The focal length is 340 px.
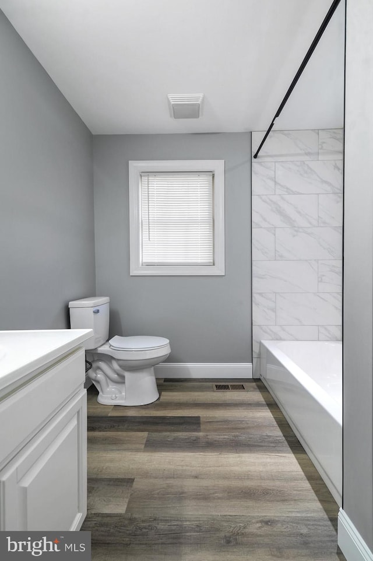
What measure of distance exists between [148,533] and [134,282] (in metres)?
2.20

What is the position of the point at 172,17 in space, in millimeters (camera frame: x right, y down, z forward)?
(-71, -1366, 1762)

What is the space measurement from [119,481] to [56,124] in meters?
2.27

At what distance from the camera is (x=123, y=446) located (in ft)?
6.61

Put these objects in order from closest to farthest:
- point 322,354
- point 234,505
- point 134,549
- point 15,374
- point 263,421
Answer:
1. point 15,374
2. point 134,549
3. point 234,505
4. point 263,421
5. point 322,354

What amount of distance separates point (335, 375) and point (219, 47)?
259 centimetres

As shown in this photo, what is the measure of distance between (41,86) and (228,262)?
2024 mm

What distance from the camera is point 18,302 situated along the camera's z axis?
1864mm

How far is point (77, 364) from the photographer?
1234mm

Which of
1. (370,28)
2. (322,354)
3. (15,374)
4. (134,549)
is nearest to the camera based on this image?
(15,374)

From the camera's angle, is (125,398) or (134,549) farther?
(125,398)

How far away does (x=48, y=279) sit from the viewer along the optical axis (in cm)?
223

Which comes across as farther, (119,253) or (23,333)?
(119,253)

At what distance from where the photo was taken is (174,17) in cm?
176

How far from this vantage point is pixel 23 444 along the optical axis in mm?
834

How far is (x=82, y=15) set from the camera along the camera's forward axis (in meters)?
1.75

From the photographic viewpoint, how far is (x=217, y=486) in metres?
1.63

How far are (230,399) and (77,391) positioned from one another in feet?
5.83

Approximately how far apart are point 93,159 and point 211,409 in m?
2.49

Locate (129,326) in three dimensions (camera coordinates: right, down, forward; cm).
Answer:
(-56, 45, 328)

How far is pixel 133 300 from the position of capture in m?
3.29

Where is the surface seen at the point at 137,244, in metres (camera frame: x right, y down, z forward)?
(-0.47, -0.35, 3.26)
